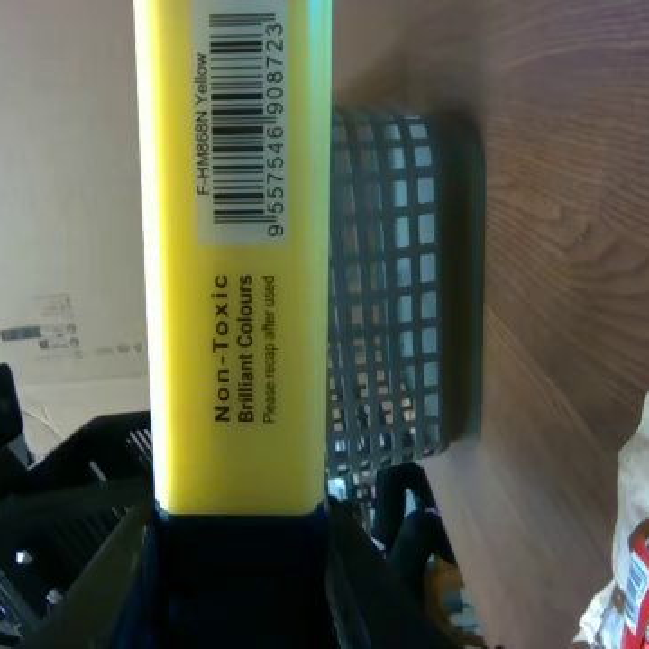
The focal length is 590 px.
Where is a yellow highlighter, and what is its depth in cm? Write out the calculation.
Position in the image: (233, 54)
Edges: (146, 257), (327, 257)
Span in pixels = 327 - 146 = 181 px
True span ~ 2.4 cm
Distance = focal length * true span / span in pixels = 590 * 2.4 / 181 = 7.8 cm
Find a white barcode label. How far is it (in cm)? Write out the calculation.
Position in the image: (249, 179)
Edges: (193, 122), (287, 122)
Span in pixels = 287 - 193 = 94 px
True span ~ 1.2 cm
Distance = focal length * true span / span in pixels = 590 * 1.2 / 94 = 7.5 cm
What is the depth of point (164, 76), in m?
0.074
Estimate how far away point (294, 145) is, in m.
0.075
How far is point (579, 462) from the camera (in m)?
0.368
